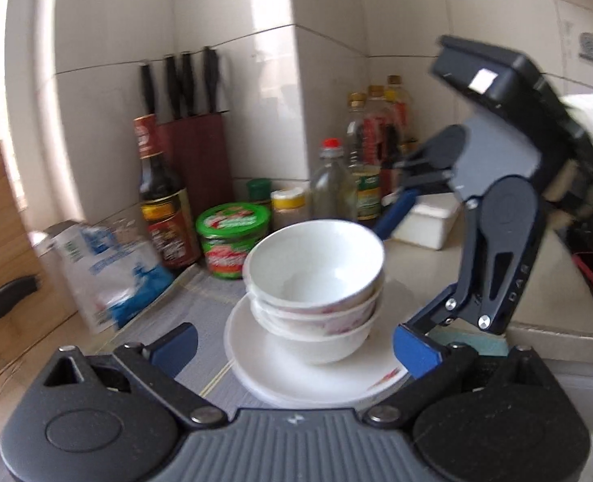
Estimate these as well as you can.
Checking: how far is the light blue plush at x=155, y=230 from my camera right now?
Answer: This image doesn't seem to have a light blue plush in it.
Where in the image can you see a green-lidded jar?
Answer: x=231, y=238
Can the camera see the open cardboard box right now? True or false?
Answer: false
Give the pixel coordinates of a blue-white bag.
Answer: x=104, y=270
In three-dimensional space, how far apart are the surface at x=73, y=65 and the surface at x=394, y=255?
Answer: approx 56.4 centimeters
